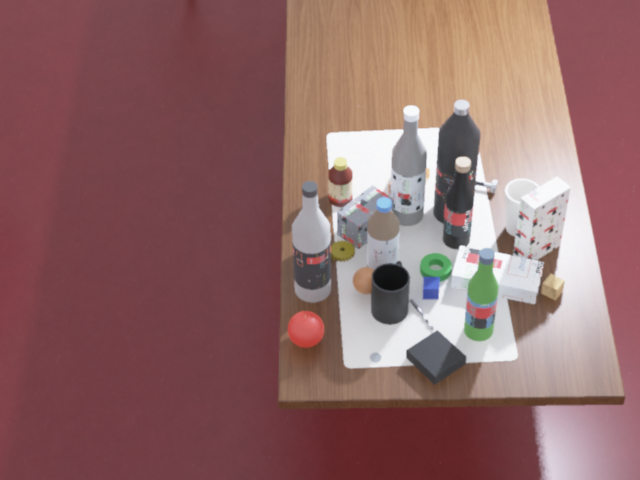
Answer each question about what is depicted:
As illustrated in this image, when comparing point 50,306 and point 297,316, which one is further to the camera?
point 50,306

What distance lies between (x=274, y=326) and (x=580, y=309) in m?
1.016

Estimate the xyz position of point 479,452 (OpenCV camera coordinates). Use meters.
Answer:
(0.388, 0.516, 3.191)

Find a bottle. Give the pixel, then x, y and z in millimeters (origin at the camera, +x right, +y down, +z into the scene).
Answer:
(454, 147), at (276, -190, 2694)

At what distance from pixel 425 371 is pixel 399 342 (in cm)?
9.9

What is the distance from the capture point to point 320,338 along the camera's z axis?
2618 mm

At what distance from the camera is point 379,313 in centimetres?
266.2

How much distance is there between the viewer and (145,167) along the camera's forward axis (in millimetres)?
3889

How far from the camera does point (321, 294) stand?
8.894ft

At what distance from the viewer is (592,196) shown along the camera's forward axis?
377.7 centimetres

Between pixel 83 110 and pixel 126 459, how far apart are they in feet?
4.285

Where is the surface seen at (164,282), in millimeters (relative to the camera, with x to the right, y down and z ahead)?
(-424, 116, 3580)

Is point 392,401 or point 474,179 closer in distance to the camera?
point 392,401

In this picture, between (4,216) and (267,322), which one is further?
(4,216)

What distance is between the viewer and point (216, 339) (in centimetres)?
344.2

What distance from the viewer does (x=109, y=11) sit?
440.6 cm

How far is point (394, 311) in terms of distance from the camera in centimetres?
264.7

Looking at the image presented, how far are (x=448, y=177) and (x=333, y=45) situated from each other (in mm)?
684
